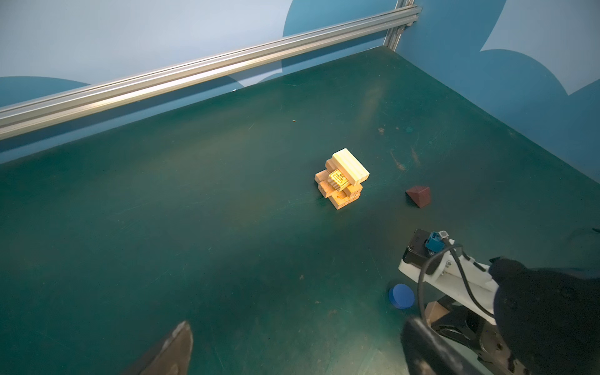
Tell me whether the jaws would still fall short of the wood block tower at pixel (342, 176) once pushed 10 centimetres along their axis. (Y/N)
Y
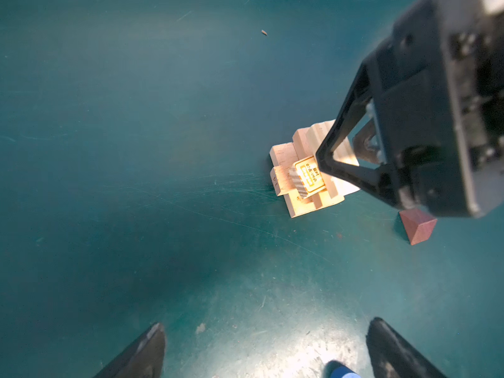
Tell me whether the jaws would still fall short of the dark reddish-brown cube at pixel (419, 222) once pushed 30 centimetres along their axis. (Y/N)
N
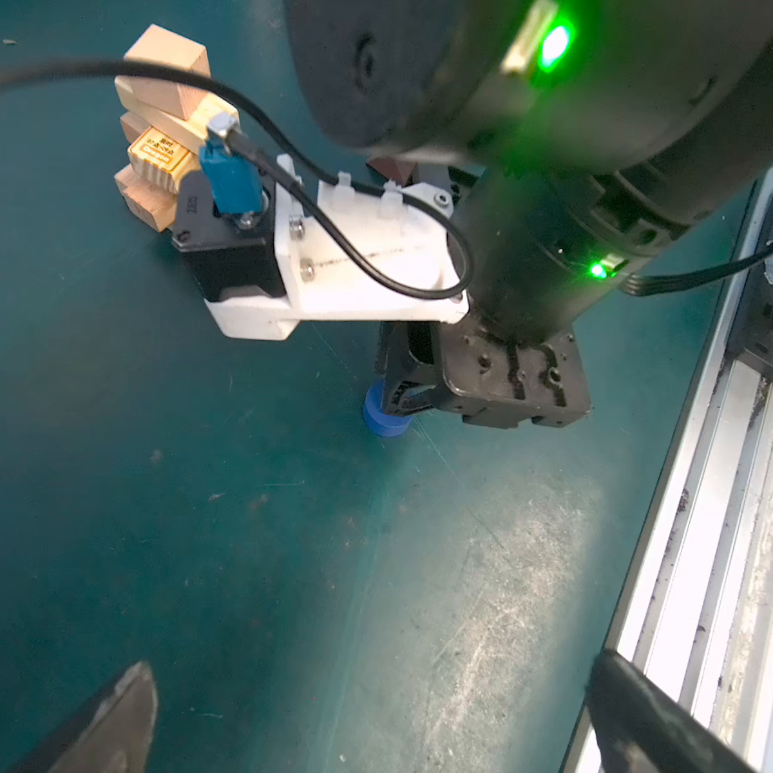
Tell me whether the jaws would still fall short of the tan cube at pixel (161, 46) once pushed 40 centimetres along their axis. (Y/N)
N
